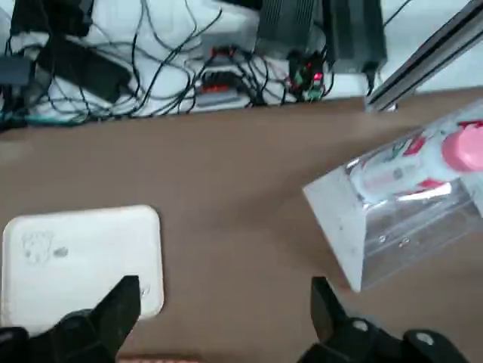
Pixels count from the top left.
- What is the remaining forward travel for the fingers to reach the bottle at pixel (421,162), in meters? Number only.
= 0.150
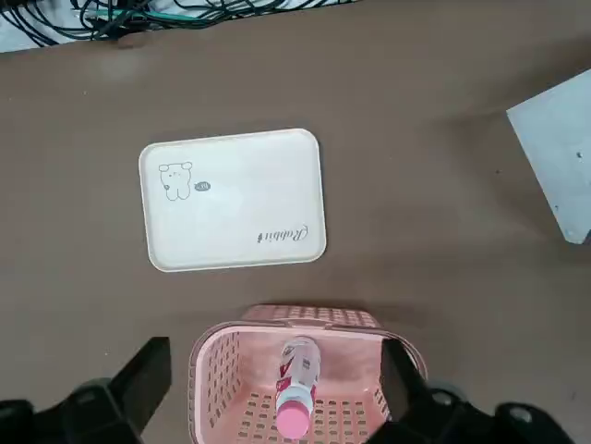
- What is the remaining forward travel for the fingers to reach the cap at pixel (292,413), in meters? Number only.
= 0.240
